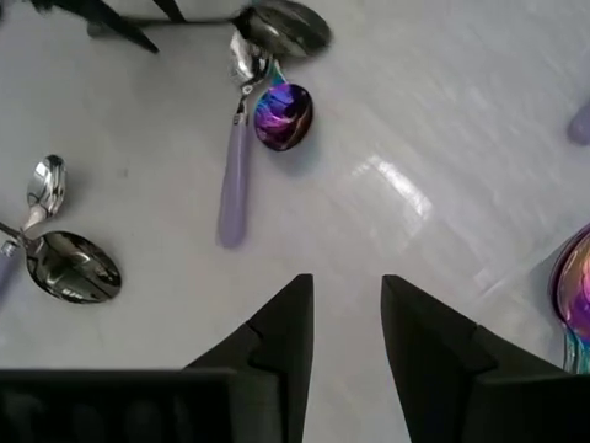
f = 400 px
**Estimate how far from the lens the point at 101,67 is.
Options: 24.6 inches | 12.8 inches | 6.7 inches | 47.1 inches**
12.8 inches

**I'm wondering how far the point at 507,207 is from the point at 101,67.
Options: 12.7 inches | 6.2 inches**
12.7 inches

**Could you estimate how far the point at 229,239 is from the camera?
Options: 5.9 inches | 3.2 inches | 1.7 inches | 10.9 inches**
10.9 inches

